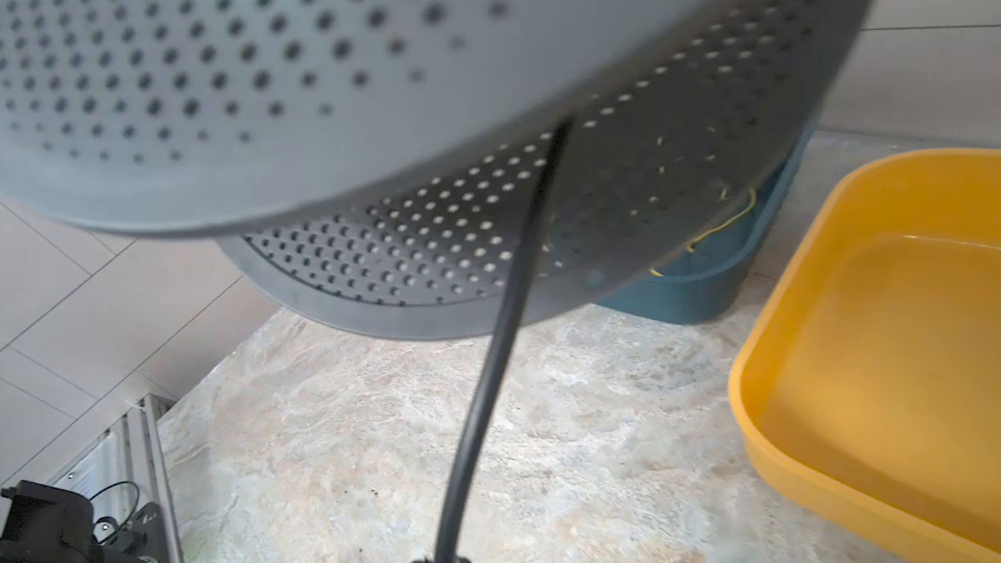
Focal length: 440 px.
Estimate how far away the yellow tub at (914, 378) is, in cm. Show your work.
Real size ≈ 24.8 cm
Opposite edges: (912, 153), (912, 561)
Size in the image = 561 - 153 = 408 px
Distance from the camera = focal length * real size / size in the image = 440 * 24.8 / 408 = 26.7 cm
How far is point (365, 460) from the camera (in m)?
0.424
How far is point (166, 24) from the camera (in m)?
0.054
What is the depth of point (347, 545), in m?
0.380
